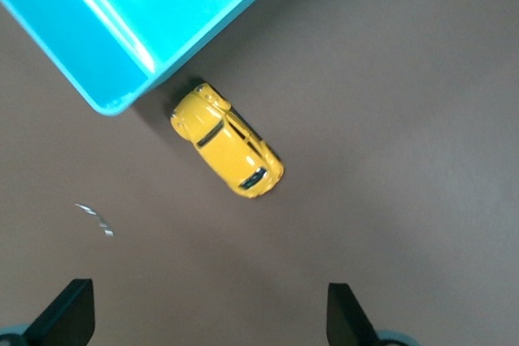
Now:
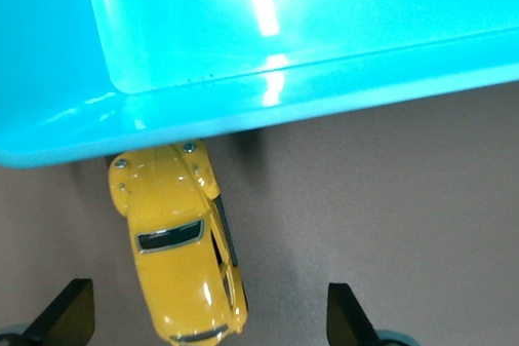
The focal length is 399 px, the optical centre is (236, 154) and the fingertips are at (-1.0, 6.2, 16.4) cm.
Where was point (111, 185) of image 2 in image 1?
[174, 127]
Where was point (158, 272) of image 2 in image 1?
[211, 155]
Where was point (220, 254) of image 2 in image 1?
[241, 132]
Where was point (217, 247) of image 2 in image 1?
[238, 130]
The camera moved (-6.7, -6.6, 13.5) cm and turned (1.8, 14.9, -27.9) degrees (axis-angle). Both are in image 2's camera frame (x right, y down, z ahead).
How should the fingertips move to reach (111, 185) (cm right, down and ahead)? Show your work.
Same point in image 1: (174, 127)
Lens distortion: small
With the camera's turn undone = (174, 127) rotated by (-1.8, -14.9, 27.9) degrees = (84, 84)
Shift in y = 84 - 185 = -101 px
Pixels from centre = 84 - 154 = -70 px
Depth = (focal length * move down - pixels from centre * move ahead) / shift = (399 * (-6.6) - (-70) * 13.5) / (-101) = (-2633.4 - (-945)) / (-101) = -1688.4 / (-101) = 16.7 cm
Right of the camera = (x - centre x) * depth / focal length = (111 - 236) * 16.7 / 399 = -5.2 cm
Down from the camera = (y - centre y) * depth / focal length = (185 - 154) * 16.7 / 399 = 1.3 cm
From the fingertips = (right, down, depth) - fingertips = (-5.2, 1.3, 16.7) - (-1.0, 6.2, 16.4) = (-4.2, -4.9, 0.3) cm
Between the fingers? no
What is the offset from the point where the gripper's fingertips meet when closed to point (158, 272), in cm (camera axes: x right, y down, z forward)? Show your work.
Same point in image 1: (211, 155)
Lens distortion: small
With the camera's turn undone = (211, 155) rotated by (-1.8, -14.9, 27.9) degrees = (106, 129)
Shift in y = 129 - 272 = -143 px
Pixels from centre = 129 - 154 = -25 px
Depth = (focal length * move down - pixels from centre * move ahead) / shift = (399 * (-6.6) - (-25) * 13.5) / (-143) = (-2633.4 - (-337.5)) / (-143) = -2295.9 / (-143) = 16.1 cm
Right of the camera = (x - centre x) * depth / focal length = (158 - 236) * 16.1 / 399 = -3.1 cm
Down from the camera = (y - centre y) * depth / focal length = (272 - 154) * 16.1 / 399 = 4.8 cm
From the fingertips = (right, down, depth) - fingertips = (-3.1, 4.8, 16.1) - (-1.0, 6.2, 16.4) = (-2.1, -1.4, -0.3) cm
Between the fingers? maybe
